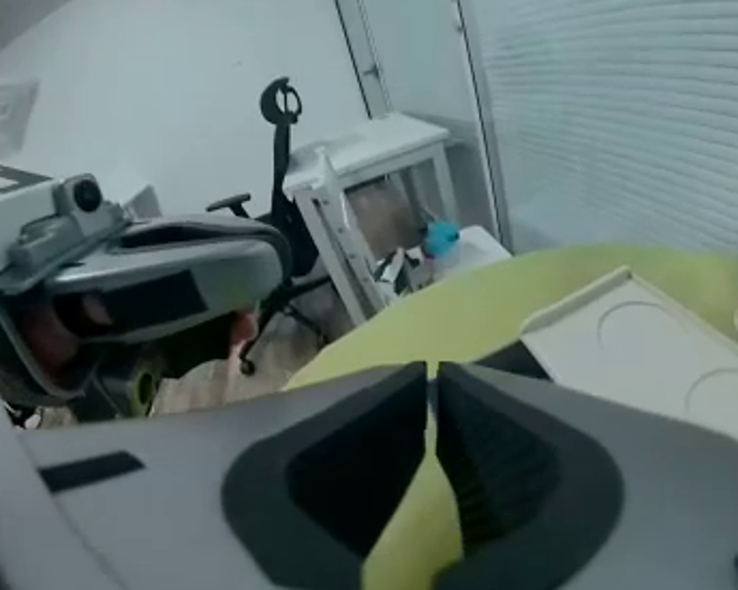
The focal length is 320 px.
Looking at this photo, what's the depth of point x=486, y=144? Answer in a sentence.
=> The distance between the lens and point x=486, y=144 is 89.5 cm.
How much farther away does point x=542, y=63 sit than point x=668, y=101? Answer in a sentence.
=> Measured from the camera, point x=542, y=63 sits behind point x=668, y=101 by 20.6 cm.
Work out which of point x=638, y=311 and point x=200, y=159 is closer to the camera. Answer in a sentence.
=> Of point x=638, y=311 and point x=200, y=159, the one in front from the camera's view is point x=638, y=311.
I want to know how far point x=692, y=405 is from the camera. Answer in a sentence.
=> The image puts point x=692, y=405 at a depth of 17.4 cm.
